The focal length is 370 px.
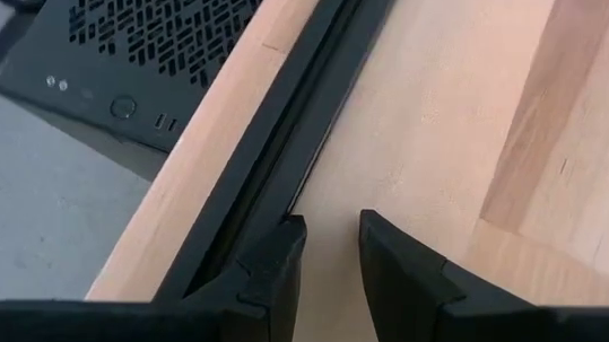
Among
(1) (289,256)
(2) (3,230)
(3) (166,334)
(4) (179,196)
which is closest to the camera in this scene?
(3) (166,334)

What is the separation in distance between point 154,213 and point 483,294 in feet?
0.288

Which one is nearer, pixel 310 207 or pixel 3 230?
pixel 310 207

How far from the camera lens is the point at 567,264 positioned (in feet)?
0.357

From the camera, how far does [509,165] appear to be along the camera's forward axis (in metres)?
0.116

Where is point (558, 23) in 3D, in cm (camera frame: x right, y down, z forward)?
(8.8, -5.1, 12.7)

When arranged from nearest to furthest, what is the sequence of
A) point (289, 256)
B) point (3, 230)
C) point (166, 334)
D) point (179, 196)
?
point (166, 334) < point (289, 256) < point (179, 196) < point (3, 230)

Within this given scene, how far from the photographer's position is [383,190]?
0.375 feet

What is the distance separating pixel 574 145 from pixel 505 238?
0.039 meters

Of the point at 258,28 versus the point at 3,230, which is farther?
the point at 3,230

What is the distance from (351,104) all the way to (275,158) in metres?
0.032

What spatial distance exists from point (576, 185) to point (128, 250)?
0.137m

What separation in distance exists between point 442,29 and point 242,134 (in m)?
0.078

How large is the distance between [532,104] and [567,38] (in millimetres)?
29

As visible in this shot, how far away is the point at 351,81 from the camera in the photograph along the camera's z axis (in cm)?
11.8

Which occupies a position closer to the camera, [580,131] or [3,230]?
[580,131]

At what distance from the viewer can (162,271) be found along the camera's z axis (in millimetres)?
102

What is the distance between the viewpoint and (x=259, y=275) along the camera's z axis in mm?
68

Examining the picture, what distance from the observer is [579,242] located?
0.362ft

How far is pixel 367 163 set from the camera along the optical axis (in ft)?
0.381

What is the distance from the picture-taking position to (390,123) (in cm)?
11.9

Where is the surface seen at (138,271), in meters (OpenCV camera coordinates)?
(-0.047, 0.029, 0.103)

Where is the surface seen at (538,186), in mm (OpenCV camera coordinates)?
(73, 5, 114)
